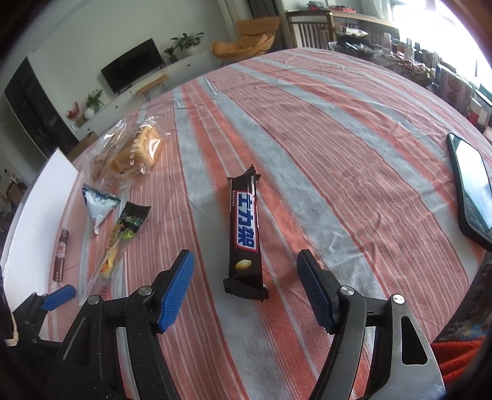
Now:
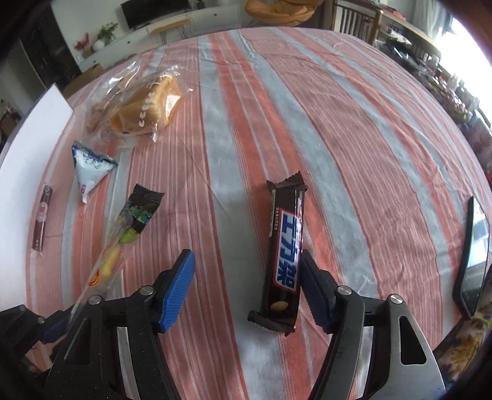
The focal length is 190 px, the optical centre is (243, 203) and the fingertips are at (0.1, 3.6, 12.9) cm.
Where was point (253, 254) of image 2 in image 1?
[223, 236]
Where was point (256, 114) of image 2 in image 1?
[218, 137]
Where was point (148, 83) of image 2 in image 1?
[133, 133]
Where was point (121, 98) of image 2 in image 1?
[115, 150]
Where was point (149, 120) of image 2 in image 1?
[137, 159]
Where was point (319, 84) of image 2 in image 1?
[269, 98]
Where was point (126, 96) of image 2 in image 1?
[119, 147]
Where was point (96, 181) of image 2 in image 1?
[104, 215]
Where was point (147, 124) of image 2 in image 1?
[136, 162]
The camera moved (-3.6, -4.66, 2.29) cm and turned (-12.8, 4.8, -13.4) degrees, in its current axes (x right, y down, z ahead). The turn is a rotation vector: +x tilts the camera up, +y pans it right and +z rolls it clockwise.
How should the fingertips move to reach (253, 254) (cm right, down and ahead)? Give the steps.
Same point in image 1: (223, 236)
Lens distortion: small
Corrected for the turn = (223, 236) rotated by (12.8, -4.8, 13.4) degrees = (205, 186)
Disparity in y = 186 - 254 = -68 px
Pixels from centre = 186 - 203 = -17 px
Depth = (focal length · move down - pixels from centre · move ahead) / disparity = (190 · (-4.66) - (-17) · 2.29) / (-68) = (-885.4 - (-38.93)) / (-68) = -846.47 / (-68) = 12.4 cm
Right of the camera = (x - centre x) · depth / focal length = (253 - 243) · 12.4 / 190 = 0.7 cm
Down from the camera = (y - centre y) · depth / focal length = (254 - 203) · 12.4 / 190 = 3.3 cm
Offset = (right, down, depth) - fingertips = (0.7, 3.3, 12.4) - (0.1, 3.6, 12.9) = (0.6, -0.3, -0.5) cm
Would the fingertips close on that exact spot? yes
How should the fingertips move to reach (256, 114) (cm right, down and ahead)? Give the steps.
Same point in image 1: (218, 137)
Lens distortion: too large to triangulate
Depth ≈ 17.8 cm
Right of the camera ≈ 1.3 cm
Down from the camera ≈ -9.1 cm
Offset = (right, down, depth) - fingertips = (1.3, -9.1, 17.8) - (0.1, 3.6, 12.9) = (1.2, -12.7, 4.9) cm
Would the fingertips close on that exact spot? no
